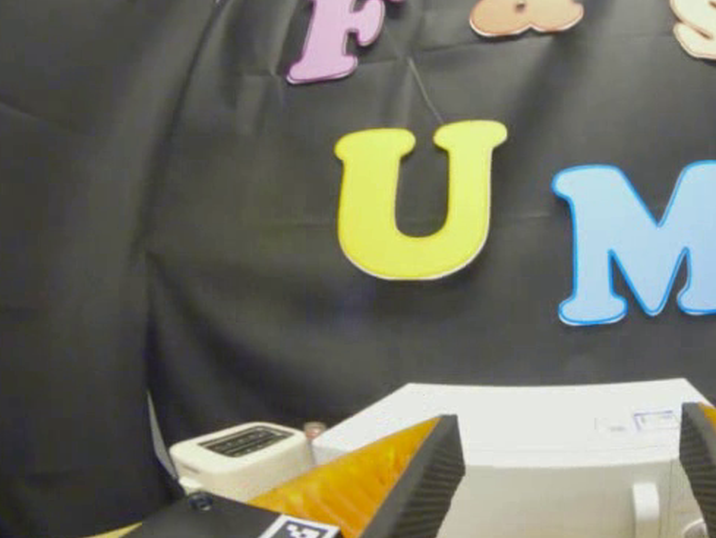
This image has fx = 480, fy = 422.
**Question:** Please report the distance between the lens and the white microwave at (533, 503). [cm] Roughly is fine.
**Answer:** 39 centimetres

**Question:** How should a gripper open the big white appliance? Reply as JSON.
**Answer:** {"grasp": "vertical handle on the front", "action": "pull the handle gently outward", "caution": "avoid pushing the appliance backward"}

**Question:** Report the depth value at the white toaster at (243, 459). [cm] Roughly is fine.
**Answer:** 64 centimetres

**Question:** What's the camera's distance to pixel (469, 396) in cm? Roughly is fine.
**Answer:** 66 centimetres

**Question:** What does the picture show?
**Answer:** A gripper's fingers reach toward white appliances in front of a dark cloth backdrop decorated with large colourful letters.

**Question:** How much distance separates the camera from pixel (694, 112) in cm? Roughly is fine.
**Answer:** 68 centimetres

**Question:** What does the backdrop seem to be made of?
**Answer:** Dark, wrinkled fabric

